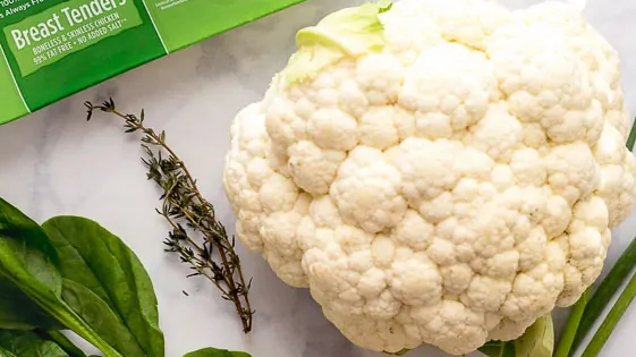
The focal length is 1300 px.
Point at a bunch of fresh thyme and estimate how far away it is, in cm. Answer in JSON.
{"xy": [187, 214], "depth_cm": 60.0}
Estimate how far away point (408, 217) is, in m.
0.530
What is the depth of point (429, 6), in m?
0.549
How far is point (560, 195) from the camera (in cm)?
53.6
